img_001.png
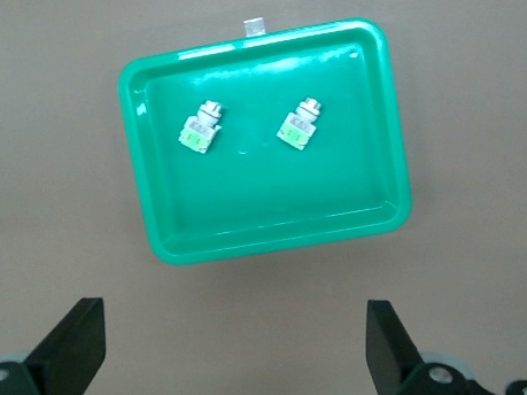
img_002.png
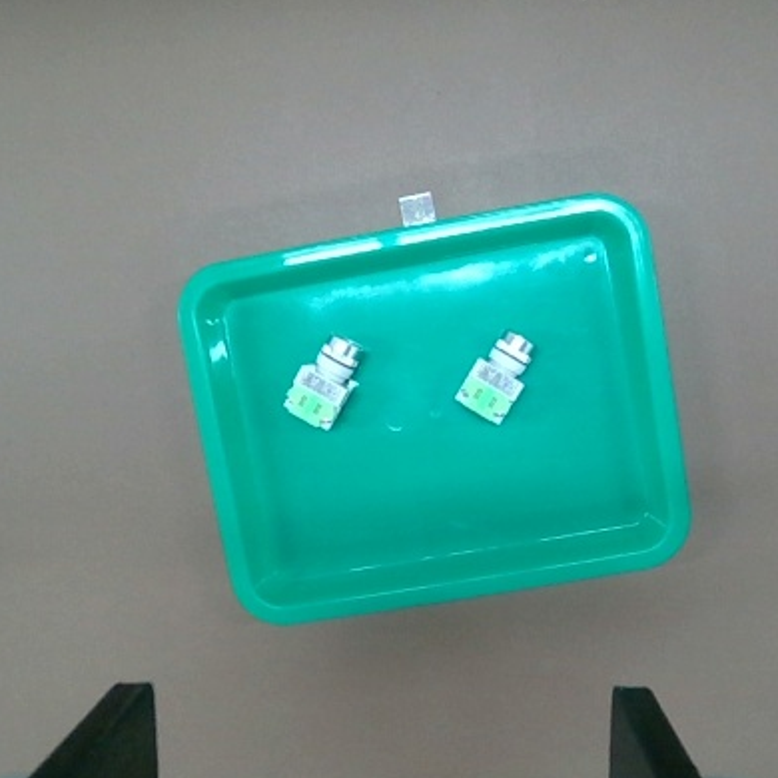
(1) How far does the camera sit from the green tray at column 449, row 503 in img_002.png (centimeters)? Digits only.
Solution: 57.7
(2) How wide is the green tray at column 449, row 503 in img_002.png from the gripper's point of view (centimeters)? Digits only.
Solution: 33.2
